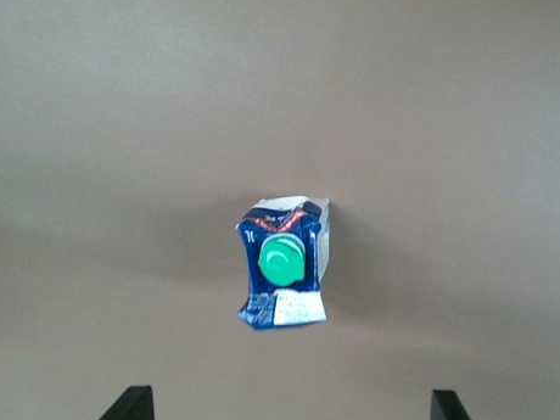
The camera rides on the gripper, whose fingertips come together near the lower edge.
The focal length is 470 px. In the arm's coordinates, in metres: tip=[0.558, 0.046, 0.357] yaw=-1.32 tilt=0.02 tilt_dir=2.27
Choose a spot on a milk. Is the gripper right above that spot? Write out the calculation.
Milk: at (284, 266)
Going straight down, the gripper lands at: (314, 286)
Gap right in the picture: about -0.021 m
Gap up in the picture: about 0.017 m
Picture right, in the arm's axes = (cos(yaw), sin(yaw)) = (cos(-1.32), sin(-1.32)) = (0.248, -0.969)
Picture up, in the arm's axes = (-sin(yaw), cos(yaw)) = (0.969, 0.248)
Move = gap right * picture right + gap up * picture up = -0.021 * (0.248, -0.969) + 0.017 * (0.969, 0.248) = (0.011, 0.025) m
Goal = tip + move = (0.558, 0.046) + (0.011, 0.025) = (0.569, 0.071) m
Length of the move = sqrt(0.011^2 + 0.025^2) = 0.027 m
Lined up (within 0.02 m)? 0.027 >= 0.02, so no
